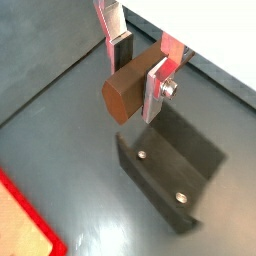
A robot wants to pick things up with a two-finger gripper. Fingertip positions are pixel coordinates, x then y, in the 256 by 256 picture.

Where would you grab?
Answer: [[142, 200], [155, 179]]

